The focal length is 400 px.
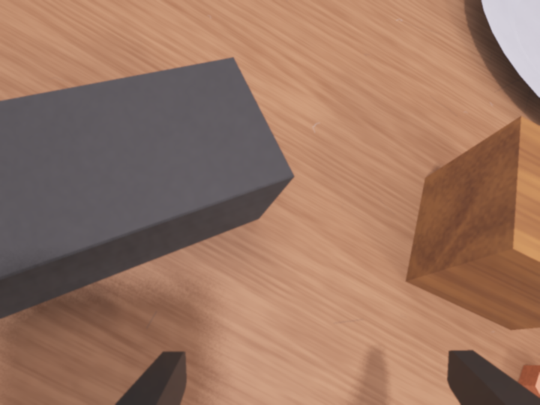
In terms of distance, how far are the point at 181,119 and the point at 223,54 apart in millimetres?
76

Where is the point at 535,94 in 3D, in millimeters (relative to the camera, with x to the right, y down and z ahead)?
(155, -63, 232)

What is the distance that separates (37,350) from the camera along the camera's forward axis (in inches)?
4.54

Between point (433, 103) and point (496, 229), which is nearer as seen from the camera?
point (496, 229)

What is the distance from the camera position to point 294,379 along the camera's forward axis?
0.134 meters

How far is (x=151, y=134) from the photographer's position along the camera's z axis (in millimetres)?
107

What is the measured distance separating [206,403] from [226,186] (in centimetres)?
6.9

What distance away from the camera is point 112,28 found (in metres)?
0.163

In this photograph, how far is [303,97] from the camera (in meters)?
0.179

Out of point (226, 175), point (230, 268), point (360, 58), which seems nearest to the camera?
point (226, 175)

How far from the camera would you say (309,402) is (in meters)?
0.133

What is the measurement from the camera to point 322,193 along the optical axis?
16.4 cm

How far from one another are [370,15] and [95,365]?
0.206 meters

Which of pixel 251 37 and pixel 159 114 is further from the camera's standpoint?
pixel 251 37

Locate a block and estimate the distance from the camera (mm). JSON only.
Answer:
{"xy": [127, 175], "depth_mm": 101}

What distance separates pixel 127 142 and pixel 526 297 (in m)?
0.139

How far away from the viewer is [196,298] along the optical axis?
0.439ft

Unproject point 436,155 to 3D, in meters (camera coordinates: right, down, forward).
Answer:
(0.080, -0.023, 0.191)
